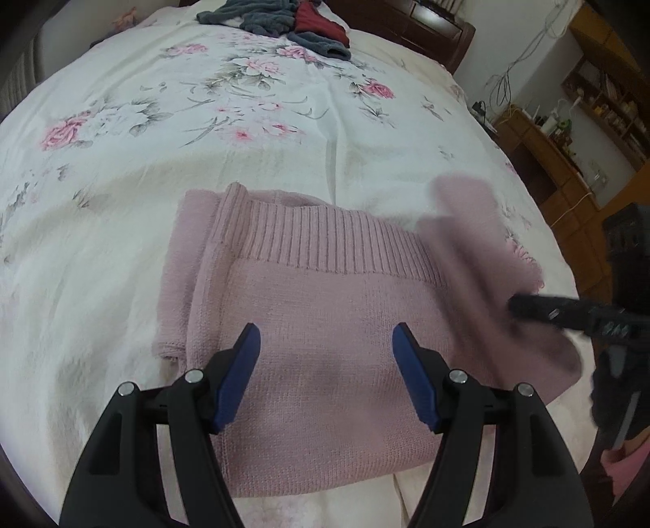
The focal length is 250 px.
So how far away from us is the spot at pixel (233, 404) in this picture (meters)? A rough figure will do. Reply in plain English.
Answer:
Measured from the camera, the spot at pixel (233, 404) is 0.07 meters away.
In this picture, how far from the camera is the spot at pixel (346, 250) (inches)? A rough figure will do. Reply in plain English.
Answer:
The spot at pixel (346, 250) lies at roughly 9 inches from the camera.
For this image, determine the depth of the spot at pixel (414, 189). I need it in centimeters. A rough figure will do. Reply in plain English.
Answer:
Looking through the camera, the spot at pixel (414, 189) is about 35 centimeters away.
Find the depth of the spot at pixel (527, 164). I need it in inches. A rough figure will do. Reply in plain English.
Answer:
The spot at pixel (527, 164) appears at a camera distance of 53 inches.
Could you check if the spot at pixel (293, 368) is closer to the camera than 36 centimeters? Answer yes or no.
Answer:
yes
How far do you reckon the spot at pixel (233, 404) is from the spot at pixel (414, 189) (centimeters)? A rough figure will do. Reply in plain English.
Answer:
The direct distance between the spot at pixel (233, 404) and the spot at pixel (414, 189) works out to 36 centimeters.
